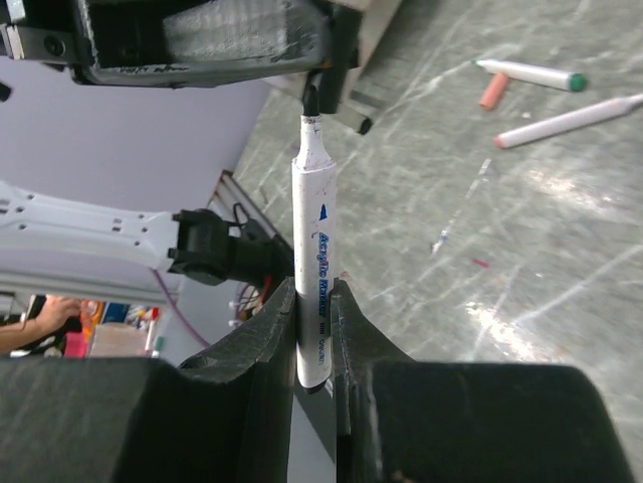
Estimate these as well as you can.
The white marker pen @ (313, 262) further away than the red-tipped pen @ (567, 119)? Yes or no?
no
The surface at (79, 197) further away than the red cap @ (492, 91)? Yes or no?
yes
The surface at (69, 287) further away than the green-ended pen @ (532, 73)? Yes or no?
yes
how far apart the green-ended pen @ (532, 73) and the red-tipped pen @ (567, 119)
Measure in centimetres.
5.4cm
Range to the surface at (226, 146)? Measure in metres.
It's 0.779m away.
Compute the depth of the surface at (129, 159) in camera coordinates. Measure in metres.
Looks like 0.713m.
